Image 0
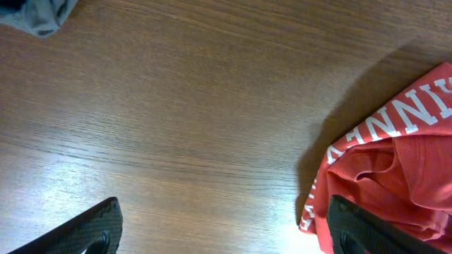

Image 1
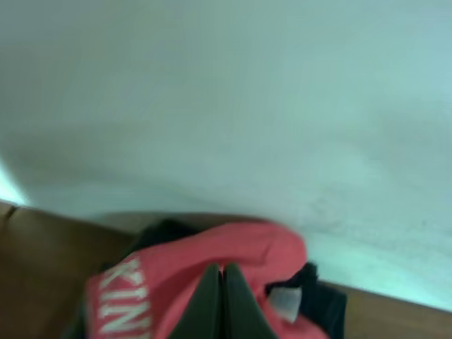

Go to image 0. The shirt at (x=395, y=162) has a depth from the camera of 23.1 cm.
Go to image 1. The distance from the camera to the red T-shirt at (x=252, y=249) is 31.6 cm.
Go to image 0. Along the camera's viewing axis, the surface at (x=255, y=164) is 27.0 cm out.
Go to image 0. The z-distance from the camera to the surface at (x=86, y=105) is 23.9 cm.
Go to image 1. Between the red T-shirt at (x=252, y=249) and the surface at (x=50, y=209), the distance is 30.0 cm.
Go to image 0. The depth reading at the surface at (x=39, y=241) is 6.1 cm.
